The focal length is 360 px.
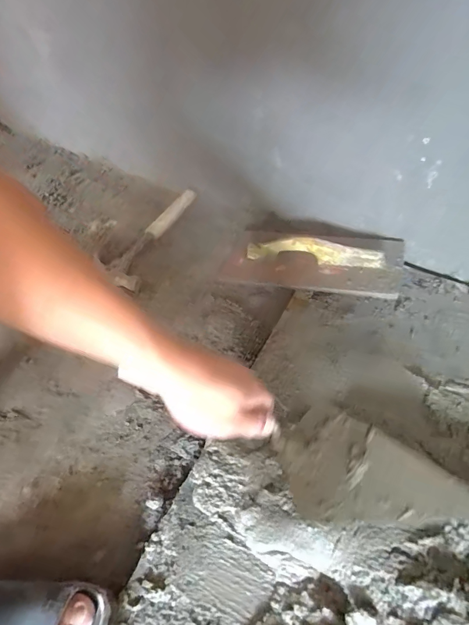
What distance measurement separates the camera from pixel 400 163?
1.953 feet

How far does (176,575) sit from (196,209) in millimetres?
691

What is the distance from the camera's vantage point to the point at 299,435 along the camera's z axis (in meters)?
0.412

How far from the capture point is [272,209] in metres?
0.848

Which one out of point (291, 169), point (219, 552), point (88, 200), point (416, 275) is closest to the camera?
point (219, 552)

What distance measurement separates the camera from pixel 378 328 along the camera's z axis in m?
0.599

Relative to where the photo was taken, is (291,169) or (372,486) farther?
(291,169)

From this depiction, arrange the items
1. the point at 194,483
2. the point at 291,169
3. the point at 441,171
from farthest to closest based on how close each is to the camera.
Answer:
the point at 291,169 > the point at 441,171 > the point at 194,483

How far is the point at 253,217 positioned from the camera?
2.792 ft

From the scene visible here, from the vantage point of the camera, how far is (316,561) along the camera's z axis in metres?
0.393

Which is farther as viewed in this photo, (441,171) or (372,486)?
(441,171)

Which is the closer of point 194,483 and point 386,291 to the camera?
point 194,483

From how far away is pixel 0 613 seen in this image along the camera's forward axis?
1.175 ft

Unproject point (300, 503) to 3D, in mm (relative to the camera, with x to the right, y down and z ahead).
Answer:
(67, 194, 368)

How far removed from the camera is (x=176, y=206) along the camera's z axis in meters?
0.840

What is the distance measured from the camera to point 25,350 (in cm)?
62.4

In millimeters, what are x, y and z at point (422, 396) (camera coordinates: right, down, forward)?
(272, 122, 524)

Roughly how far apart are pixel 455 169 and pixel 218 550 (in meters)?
0.633

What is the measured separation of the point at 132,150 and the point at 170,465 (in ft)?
2.539

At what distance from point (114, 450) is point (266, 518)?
0.778ft

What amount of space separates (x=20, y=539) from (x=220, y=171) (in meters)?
0.795

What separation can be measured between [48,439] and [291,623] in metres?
0.394

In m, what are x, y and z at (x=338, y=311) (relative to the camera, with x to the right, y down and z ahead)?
(0.181, -0.003, 0.626)
